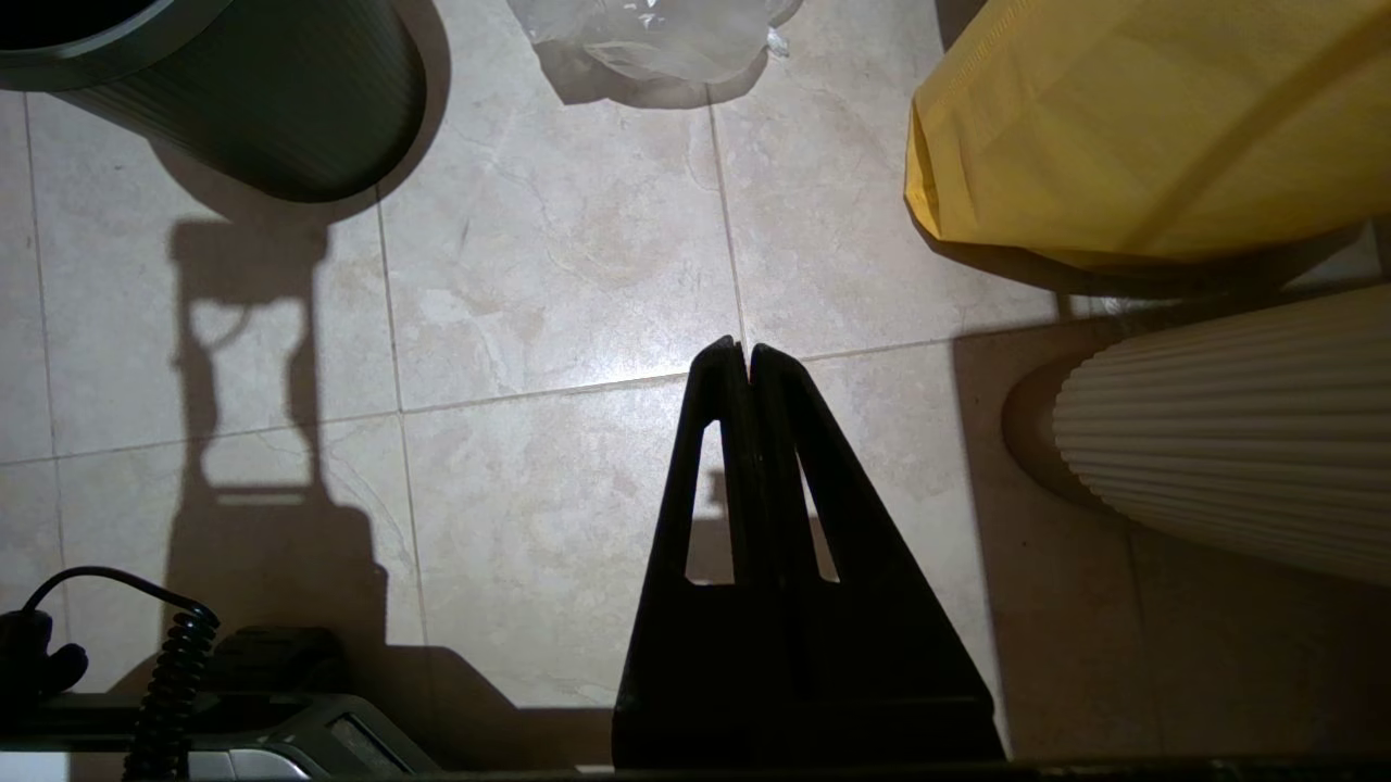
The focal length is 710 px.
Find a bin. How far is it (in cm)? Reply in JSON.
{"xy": [283, 97], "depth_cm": 46.3}
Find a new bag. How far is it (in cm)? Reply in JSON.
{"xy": [652, 43], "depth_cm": 61.5}
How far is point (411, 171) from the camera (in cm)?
62.9
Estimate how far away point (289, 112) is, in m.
0.478
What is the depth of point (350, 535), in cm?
60.6
